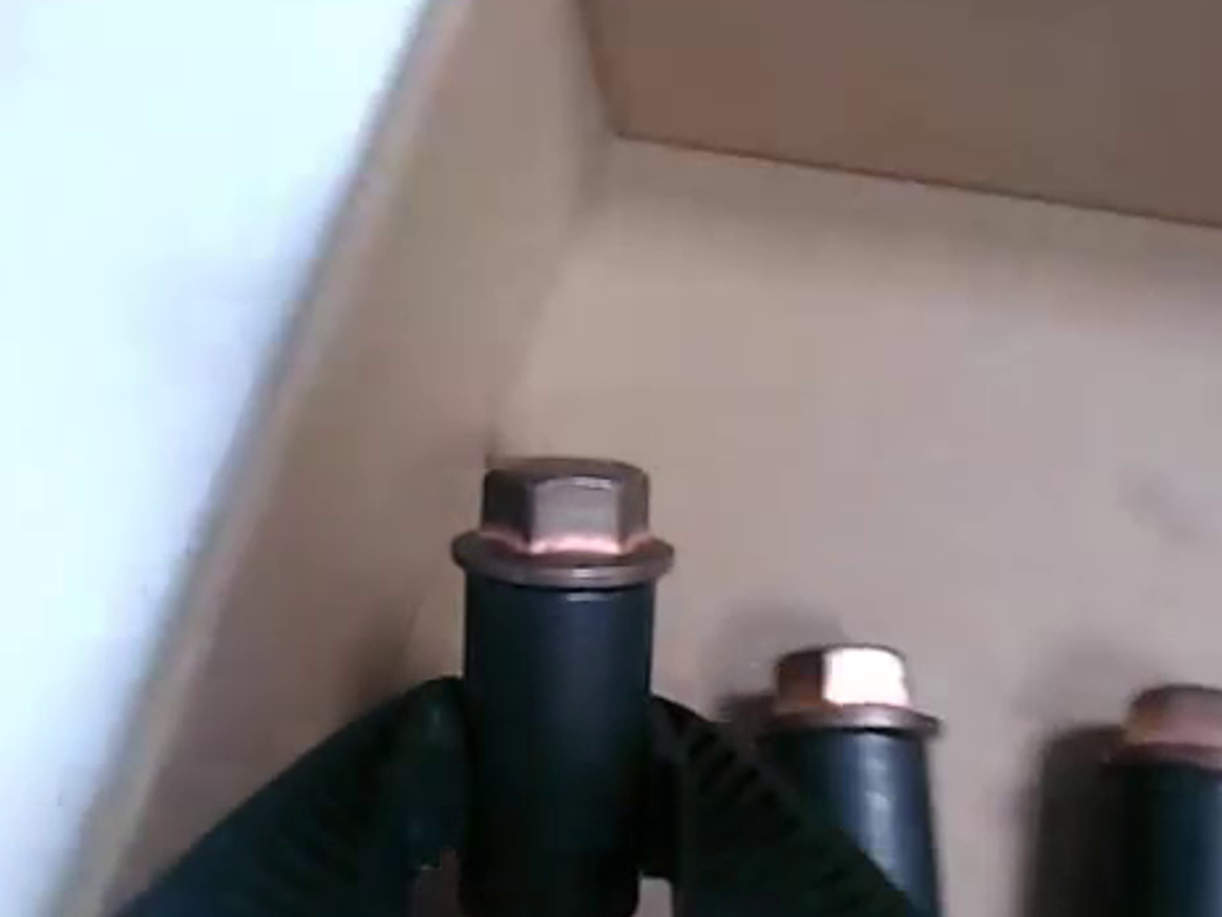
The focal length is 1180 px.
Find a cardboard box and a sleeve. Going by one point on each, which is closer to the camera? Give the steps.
Cardboard box: pixel (991, 80), depth ≈ 14.9 cm
Sleeve: pixel (549, 715), depth ≈ 11.9 cm
Compare the depths: 11.9 < 14.9
Answer: sleeve
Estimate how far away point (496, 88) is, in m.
0.149
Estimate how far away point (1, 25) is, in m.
0.226
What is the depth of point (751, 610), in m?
0.155
